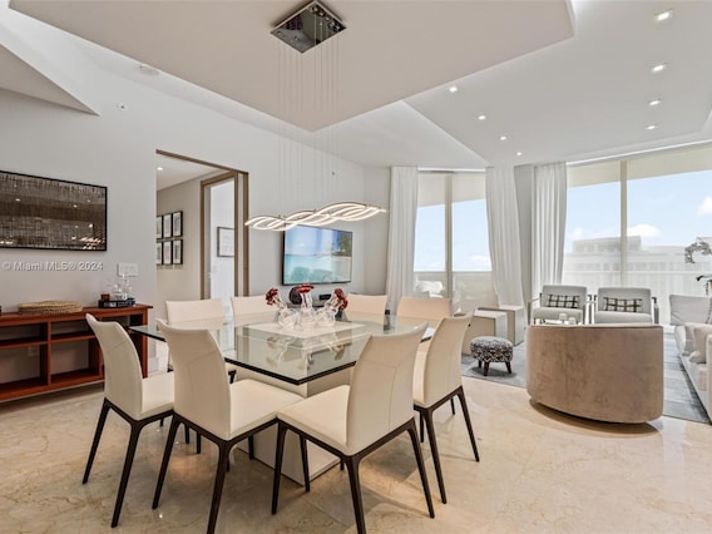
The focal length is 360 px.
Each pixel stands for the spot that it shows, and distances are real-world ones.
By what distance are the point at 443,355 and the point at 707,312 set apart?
4.44 metres

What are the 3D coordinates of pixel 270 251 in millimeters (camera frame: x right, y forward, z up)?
(-1222, 5064, 221)

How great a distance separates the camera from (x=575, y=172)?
6.44m

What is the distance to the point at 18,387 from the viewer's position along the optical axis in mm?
2796

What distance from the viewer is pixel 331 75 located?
2796 millimetres

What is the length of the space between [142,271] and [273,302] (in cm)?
197

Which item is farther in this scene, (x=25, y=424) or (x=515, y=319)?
(x=515, y=319)

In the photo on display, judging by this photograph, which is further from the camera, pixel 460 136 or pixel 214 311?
pixel 460 136

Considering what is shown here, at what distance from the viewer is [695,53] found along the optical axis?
300 centimetres

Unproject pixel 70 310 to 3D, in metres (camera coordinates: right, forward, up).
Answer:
(-2.46, 3.02, -0.37)

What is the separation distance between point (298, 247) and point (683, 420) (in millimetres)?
4501

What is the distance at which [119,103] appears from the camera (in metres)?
3.51

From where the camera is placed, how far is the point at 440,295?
6.91 meters

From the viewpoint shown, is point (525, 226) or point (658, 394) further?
point (525, 226)

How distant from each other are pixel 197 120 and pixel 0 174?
6.34 ft

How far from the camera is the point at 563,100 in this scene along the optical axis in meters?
3.83

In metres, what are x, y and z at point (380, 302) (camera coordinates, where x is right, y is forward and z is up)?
(0.23, 3.55, -0.35)

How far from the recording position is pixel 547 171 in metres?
6.36

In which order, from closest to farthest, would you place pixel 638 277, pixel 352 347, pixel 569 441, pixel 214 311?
1. pixel 352 347
2. pixel 569 441
3. pixel 214 311
4. pixel 638 277

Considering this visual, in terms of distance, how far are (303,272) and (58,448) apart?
12.0ft

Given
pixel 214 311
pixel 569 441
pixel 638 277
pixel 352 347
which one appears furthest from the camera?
pixel 638 277

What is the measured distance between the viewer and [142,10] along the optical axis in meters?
2.01

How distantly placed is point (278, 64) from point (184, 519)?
2849mm
